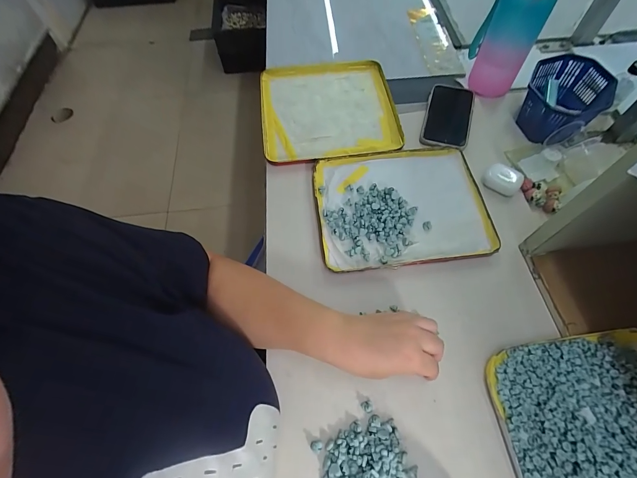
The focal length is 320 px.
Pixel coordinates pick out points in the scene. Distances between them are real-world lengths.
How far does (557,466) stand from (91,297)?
1.473ft

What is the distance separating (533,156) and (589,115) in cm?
10.1

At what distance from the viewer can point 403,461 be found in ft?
1.10

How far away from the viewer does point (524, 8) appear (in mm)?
506

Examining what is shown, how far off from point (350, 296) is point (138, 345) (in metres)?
0.26

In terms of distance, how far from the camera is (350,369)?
12.90 inches

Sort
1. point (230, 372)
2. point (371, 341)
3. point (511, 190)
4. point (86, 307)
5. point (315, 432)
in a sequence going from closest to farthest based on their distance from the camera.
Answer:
point (86, 307) → point (230, 372) → point (371, 341) → point (315, 432) → point (511, 190)

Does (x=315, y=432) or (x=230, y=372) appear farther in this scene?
(x=315, y=432)

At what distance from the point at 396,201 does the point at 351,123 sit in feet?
0.64

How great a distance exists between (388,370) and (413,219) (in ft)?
0.77

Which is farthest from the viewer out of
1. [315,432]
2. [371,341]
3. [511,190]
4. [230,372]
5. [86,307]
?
[511,190]

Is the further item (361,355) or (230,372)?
(361,355)

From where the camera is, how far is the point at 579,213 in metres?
0.35

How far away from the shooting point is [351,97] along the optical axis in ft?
2.01

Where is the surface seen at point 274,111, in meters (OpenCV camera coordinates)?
(-0.082, -0.237, 0.592)

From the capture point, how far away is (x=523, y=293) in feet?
1.37

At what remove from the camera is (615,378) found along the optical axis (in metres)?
0.35

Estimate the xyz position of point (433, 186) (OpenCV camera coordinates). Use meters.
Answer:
(0.177, -0.081, 0.491)

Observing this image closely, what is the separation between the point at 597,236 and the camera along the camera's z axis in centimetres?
41.3

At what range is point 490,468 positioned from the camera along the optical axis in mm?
331

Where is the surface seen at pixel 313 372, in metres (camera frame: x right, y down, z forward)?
(-0.006, 0.161, 0.383)

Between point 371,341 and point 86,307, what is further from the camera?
point 371,341

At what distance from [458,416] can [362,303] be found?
16.5 cm
